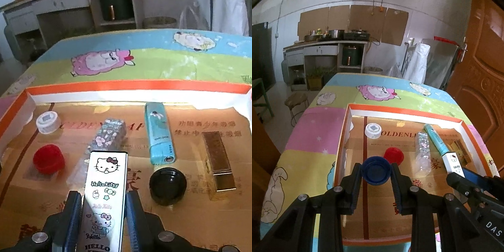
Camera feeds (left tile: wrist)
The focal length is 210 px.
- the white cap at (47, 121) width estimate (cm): 2.9
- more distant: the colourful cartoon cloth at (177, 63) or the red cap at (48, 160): colourful cartoon cloth
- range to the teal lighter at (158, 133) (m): 0.195
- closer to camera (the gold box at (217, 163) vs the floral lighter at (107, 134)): gold box
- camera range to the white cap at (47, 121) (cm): 24.3
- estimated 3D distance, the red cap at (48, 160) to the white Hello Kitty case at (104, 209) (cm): 10.4
